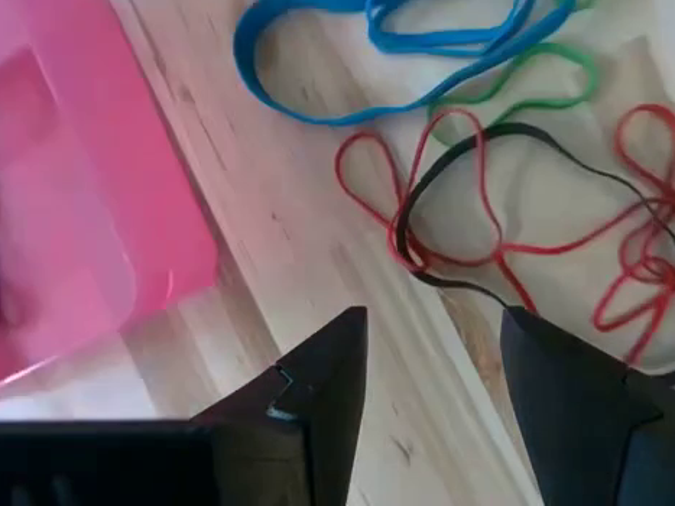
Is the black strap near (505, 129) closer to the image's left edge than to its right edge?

no

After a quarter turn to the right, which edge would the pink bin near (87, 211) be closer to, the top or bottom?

top

